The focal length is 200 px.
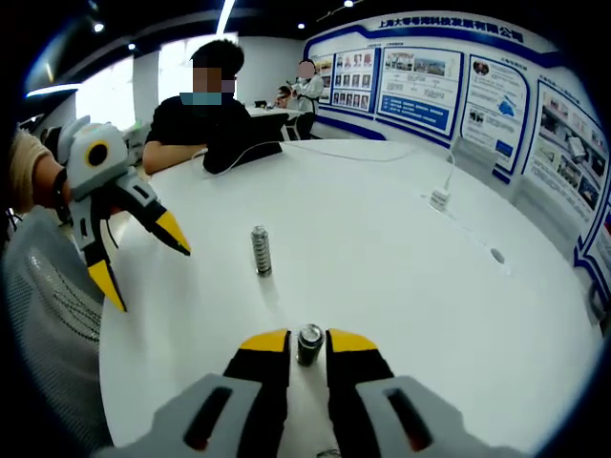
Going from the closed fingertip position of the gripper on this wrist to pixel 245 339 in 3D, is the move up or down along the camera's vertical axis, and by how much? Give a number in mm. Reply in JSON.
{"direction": "down", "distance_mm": 26}

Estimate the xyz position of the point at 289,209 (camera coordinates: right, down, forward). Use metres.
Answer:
(-0.029, -0.041, 0.308)

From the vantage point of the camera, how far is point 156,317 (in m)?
0.147

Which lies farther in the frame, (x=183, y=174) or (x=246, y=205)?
(x=183, y=174)

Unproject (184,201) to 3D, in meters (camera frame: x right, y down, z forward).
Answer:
(-0.228, -0.063, 0.317)

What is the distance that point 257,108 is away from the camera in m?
2.428

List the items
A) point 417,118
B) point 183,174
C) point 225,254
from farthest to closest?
1. point 417,118
2. point 183,174
3. point 225,254

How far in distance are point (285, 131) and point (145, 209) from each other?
81.38 inches

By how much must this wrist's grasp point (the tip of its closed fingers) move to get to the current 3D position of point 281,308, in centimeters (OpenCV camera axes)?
(-3.0, 0.6, 5.2)

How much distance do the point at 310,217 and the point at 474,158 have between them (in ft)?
5.952

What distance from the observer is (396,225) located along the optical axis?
0.292m

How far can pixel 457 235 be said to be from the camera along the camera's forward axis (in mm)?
288

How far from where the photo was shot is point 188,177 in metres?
0.404

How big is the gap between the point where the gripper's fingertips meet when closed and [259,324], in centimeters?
6.2

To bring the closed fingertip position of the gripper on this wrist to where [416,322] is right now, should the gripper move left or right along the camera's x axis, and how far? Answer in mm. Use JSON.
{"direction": "right", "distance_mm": 103}

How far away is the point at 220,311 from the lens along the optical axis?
16.7 centimetres

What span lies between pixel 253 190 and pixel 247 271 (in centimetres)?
19.3

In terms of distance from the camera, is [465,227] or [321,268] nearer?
[321,268]

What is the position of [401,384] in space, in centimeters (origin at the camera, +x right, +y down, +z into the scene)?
(3.1, 4.9, 4.8)

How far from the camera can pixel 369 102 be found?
7.589 feet

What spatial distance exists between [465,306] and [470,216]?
285 millimetres

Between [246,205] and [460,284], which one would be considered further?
[246,205]

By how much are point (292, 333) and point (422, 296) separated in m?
0.145

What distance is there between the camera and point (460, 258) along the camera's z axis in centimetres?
24.2

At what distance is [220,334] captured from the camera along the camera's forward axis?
0.488 feet

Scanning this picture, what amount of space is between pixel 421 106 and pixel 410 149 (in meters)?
1.566

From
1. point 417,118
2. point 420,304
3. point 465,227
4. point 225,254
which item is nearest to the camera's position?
point 420,304
